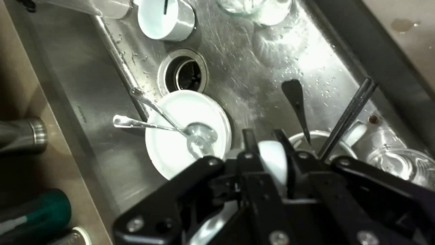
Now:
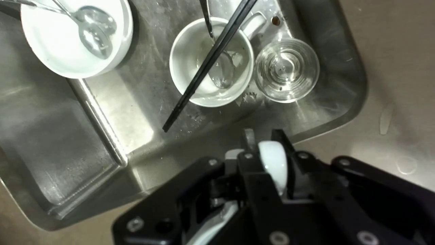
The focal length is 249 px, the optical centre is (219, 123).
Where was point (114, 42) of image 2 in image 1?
[215, 149]
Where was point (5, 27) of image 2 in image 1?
[134, 145]
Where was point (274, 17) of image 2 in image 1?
[371, 117]
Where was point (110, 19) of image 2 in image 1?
[212, 130]
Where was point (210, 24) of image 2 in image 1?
[309, 137]
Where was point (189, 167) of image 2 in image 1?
on the gripper
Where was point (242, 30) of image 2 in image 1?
[343, 141]
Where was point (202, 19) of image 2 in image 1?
[301, 134]
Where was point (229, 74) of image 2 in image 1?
hidden
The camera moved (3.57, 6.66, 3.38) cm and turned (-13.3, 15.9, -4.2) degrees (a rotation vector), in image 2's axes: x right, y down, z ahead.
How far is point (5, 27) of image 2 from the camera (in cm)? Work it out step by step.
In image 1: (134, 145)
Lens distortion: small
Corrected for the turn = (134, 145) rotated by (13.3, -15.9, 4.2) degrees = (45, 75)
Shift in y = 75 - 27 = 48 px
Pixels from centre = 75 - 123 = -48 px
Depth = (focal length * move down - pixels from centre * move ahead) / shift = (249 * 6.66 - (-48) * 3.38) / 48 = (1658.34 - (-162.24)) / 48 = 1820.58 / 48 = 37.9 cm
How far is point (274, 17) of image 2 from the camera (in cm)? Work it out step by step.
In image 1: (371, 117)
Lens distortion: small
Corrected for the turn = (371, 117) rotated by (13.3, -15.9, 4.2) degrees = (293, 70)
Shift in y = 70 - 17 = 53 px
Pixels from centre = 70 - 123 = -53 px
Depth = (focal length * move down - pixels from centre * move ahead) / shift = (249 * 6.66 - (-53) * 3.38) / 53 = (1658.34 - (-179.14)) / 53 = 1837.48 / 53 = 34.7 cm
